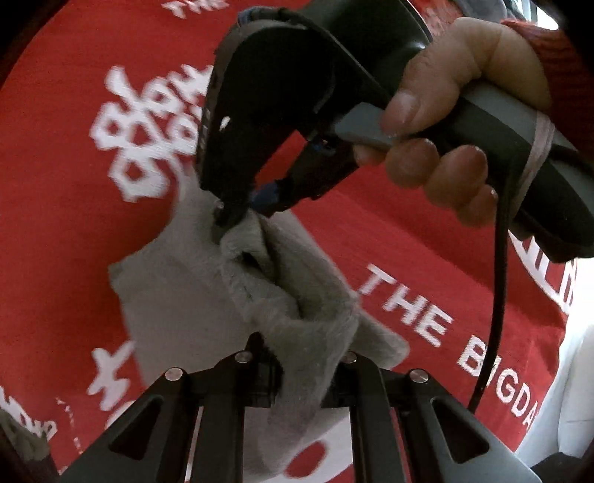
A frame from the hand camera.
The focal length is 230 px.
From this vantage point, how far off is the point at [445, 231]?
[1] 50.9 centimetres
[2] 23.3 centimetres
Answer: 2
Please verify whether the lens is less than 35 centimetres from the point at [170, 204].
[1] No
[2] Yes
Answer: 2
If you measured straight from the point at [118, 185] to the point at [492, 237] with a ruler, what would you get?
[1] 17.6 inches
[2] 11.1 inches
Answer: 1
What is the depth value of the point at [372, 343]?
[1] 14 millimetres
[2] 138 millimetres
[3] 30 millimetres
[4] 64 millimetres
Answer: 2
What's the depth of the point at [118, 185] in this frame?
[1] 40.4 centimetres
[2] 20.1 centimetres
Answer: 2
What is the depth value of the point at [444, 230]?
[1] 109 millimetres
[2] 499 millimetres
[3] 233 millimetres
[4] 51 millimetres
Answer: 3
